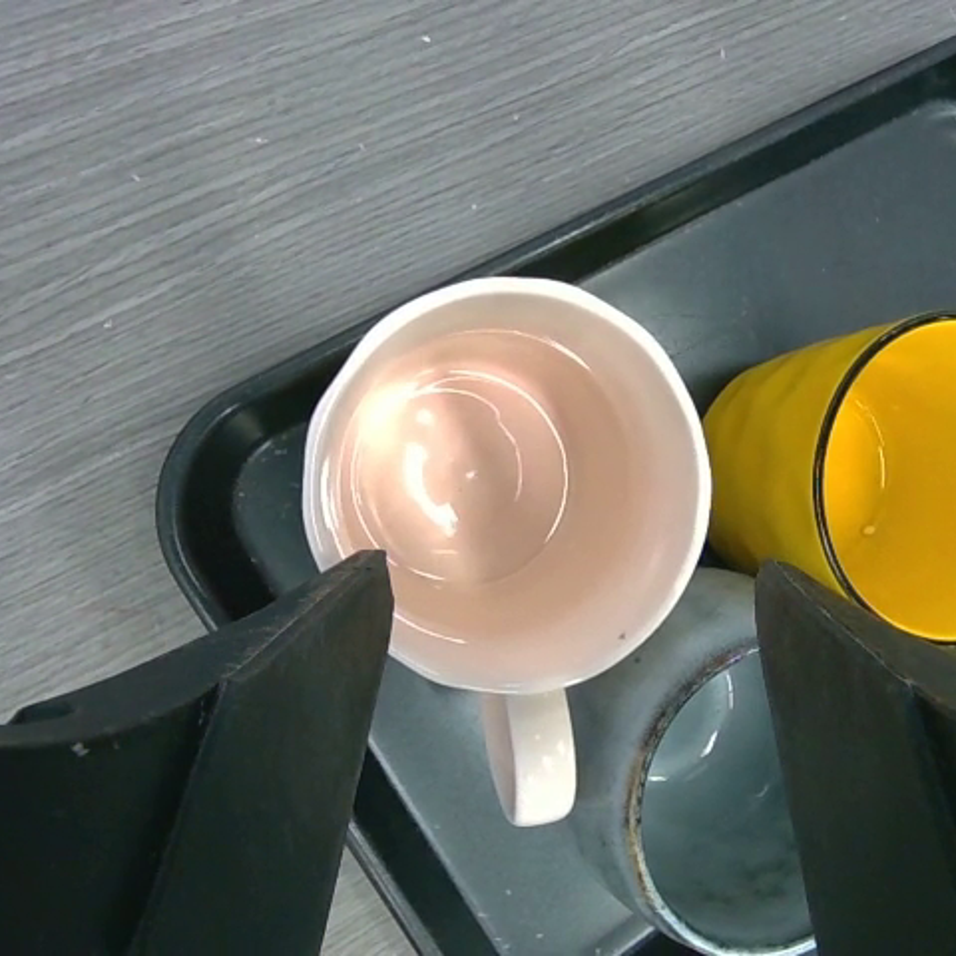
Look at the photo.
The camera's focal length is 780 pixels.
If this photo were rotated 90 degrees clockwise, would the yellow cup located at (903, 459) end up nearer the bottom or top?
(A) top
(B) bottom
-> (B) bottom
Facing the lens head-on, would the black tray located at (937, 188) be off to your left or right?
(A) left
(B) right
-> (A) left
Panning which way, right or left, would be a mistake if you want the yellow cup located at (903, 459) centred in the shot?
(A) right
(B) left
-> (B) left
